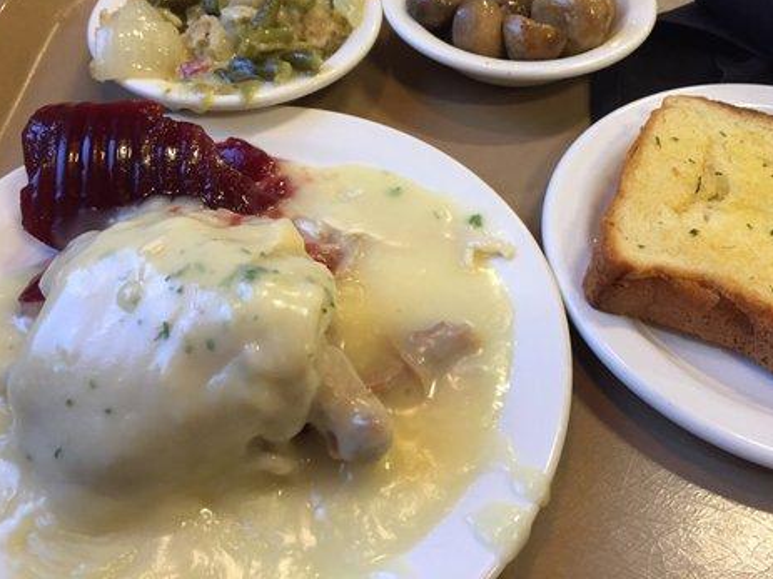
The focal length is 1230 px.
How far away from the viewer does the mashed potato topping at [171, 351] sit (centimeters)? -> It's about 36.7 cm away.
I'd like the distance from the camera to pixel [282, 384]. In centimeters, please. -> The depth is 37.0 cm.
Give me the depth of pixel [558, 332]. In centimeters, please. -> That's 41.6 cm.
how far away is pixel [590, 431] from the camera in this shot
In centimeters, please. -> Somewhere near 42.5 cm.
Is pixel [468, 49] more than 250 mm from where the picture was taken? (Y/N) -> Y
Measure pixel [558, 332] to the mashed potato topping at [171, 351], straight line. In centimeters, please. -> Looks like 13.1 cm.
